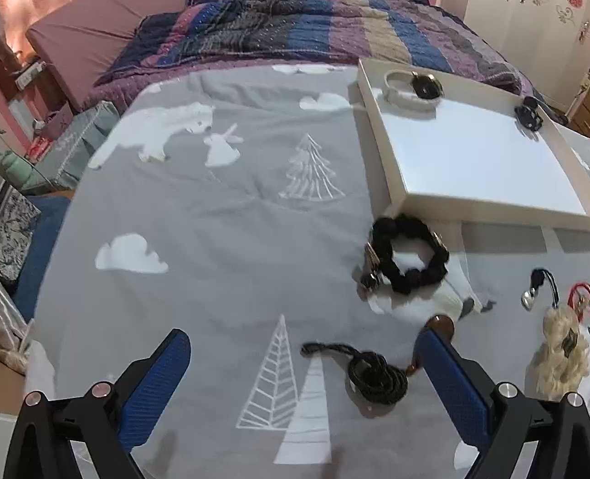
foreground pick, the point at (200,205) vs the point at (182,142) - the point at (200,205)
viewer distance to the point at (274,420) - 0.148 metres
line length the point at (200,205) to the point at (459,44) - 1.546 metres
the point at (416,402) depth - 0.150 metres
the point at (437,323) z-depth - 0.168 metres
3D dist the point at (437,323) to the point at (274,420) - 0.125 metres
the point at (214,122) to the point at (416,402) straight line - 0.327 metres
